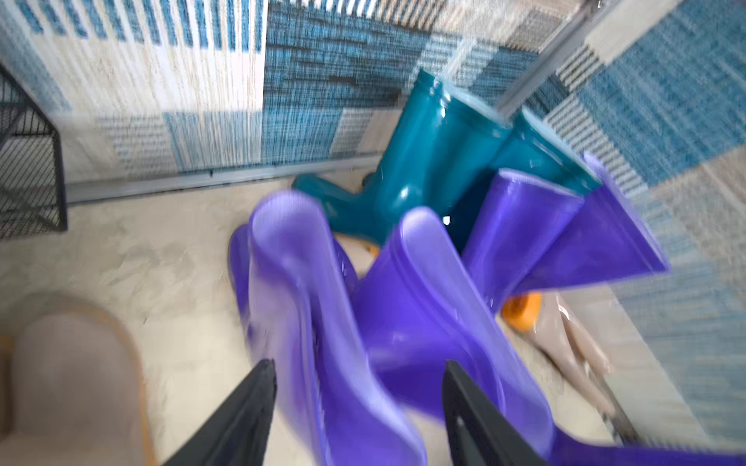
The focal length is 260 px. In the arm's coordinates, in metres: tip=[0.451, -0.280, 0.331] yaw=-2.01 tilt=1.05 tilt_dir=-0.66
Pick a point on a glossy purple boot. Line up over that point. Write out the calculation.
Glossy purple boot: pixel (307, 308)
Going straight down, the gripper lands at: (330, 378)
Gap right in the picture ≈ -0.015 m
Gap up in the picture ≈ 0.030 m
Picture right, in the arm's axes = (cos(yaw), sin(yaw)) = (cos(-2.01), sin(-2.01)) = (-0.425, -0.905)
Picture up, in the arm's axes = (-sin(yaw), cos(yaw)) = (0.905, -0.425)
Move = gap right × picture right + gap up × picture up = -0.015 × (-0.425, -0.905) + 0.030 × (0.905, -0.425) = (0.034, 0.001) m
Target = tip + move = (0.451, -0.280) + (0.034, 0.001) = (0.485, -0.279) m
Distance to move = √(0.034² + 0.001²) = 0.034 m
Lined up to begin with (within 0.02 m)? 0.034 ≥ 0.02, so no
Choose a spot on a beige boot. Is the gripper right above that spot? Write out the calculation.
Beige boot: pixel (76, 374)
Going straight down, the gripper lands at: (330, 378)
Gap right in the picture ≈ -0.199 m
Gap up in the picture ≈ 0.008 m
Picture right, in the arm's axes = (cos(yaw), sin(yaw)) = (cos(-2.01), sin(-2.01)) = (-0.425, -0.905)
Picture up, in the arm's axes = (-sin(yaw), cos(yaw)) = (0.905, -0.425)
Move = gap right × picture right + gap up × picture up = -0.199 × (-0.425, -0.905) + 0.008 × (0.905, -0.425) = (0.092, 0.177) m
Target = tip + move = (0.451, -0.280) + (0.092, 0.177) = (0.543, -0.103) m
Distance to move = √(0.092² + 0.177²) = 0.199 m
Lined up (within 0.02 m)? 0.199 ≥ 0.02, so no
